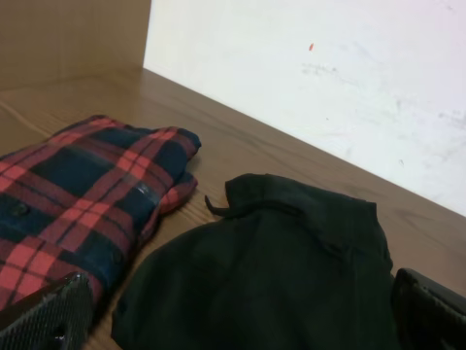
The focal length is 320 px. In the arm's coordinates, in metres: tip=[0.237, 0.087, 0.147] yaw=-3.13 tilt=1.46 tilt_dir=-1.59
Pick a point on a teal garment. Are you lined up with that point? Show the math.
Teal garment: at (273, 280)
Spot straight below the gripper: below the image
Error right in the image ~ 0.066 m
Error up in the image ~ 0.105 m
Image right, in the arm's axes = (cos(yaw), sin(yaw)) = (cos(-3.13), sin(-3.13)) = (-1.000, -0.012)
Image up, in the arm's axes = (-sin(yaw), cos(yaw)) = (0.012, -1.000)
Move = error right * image right + error up * image up = 0.066 * (-1.000, -0.012) + 0.105 * (0.012, -1.000) = (-0.065, -0.106) m
New position = tip + move = (0.237, 0.087) + (-0.065, -0.106) = (0.172, -0.019) m
Distance to move = sqrt((-0.065)**2 + (-0.106)**2) = 0.124 m
Lined up (within 0.02 m)? 0.124 >= 0.02, so no
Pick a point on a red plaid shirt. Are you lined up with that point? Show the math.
Red plaid shirt: at (50, 215)
Spot straight below the gripper: below the image
Error right in the image ~ -0.112 m
Error up in the image ~ 0.121 m
Image right, in the arm's axes = (cos(yaw), sin(yaw)) = (cos(-3.13), sin(-3.13)) = (-1.000, -0.012)
Image up, in the arm's axes = (-sin(yaw), cos(yaw)) = (0.012, -1.000)
Move = error right * image right + error up * image up = -0.112 * (-1.000, -0.012) + 0.121 * (0.012, -1.000) = (0.113, -0.120) m
New position = tip + move = (0.237, 0.087) + (0.113, -0.120) = (0.350, -0.033) m
Distance to move = sqrt(0.113**2 + (-0.120)**2) = 0.165 m
Lined up (within 0.02 m)? 0.165 >= 0.02, so no
